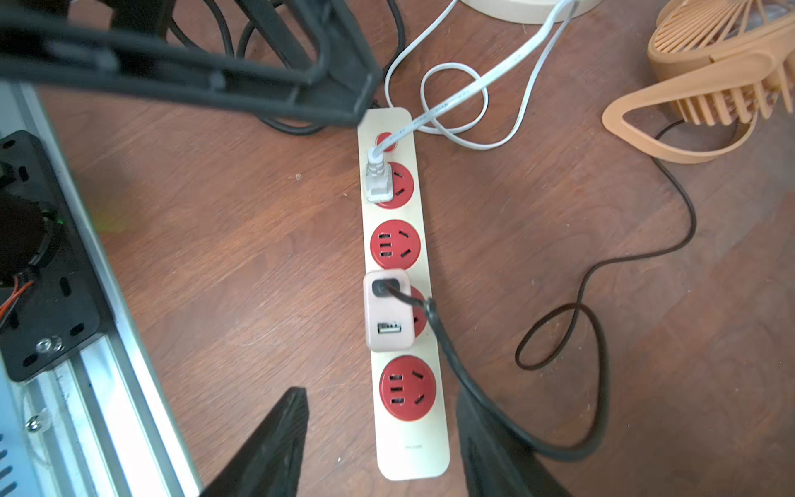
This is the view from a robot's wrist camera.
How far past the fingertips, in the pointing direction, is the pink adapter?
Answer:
In the pointing direction, the distance still to close between the jaws and the pink adapter is 5.3cm.
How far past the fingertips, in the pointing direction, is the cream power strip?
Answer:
In the pointing direction, the distance still to close between the jaws and the cream power strip is 3.7cm.
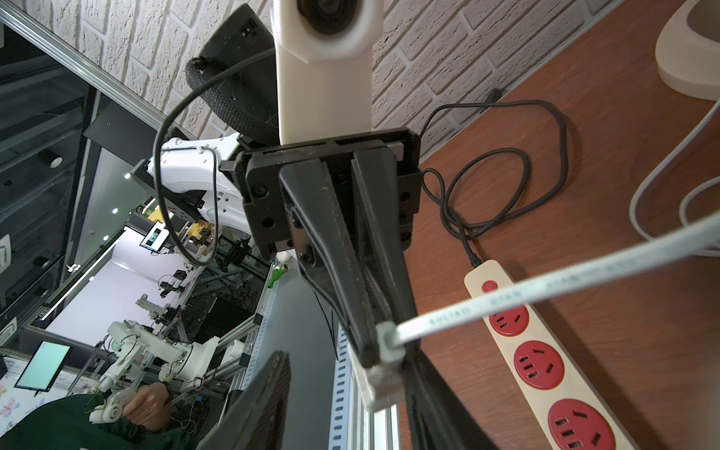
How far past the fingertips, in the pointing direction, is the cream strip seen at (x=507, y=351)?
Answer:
In the pointing direction, the distance still to close between the jaws and the cream strip seen at (x=507, y=351) is 10.3cm.
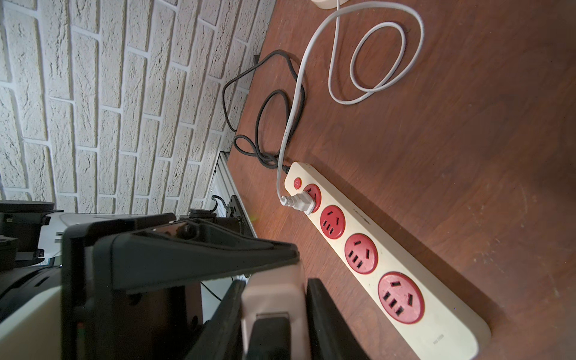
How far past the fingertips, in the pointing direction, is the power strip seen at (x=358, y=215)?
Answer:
In the pointing direction, the distance still to close between the jaws and the power strip seen at (x=358, y=215) is 11.8cm.
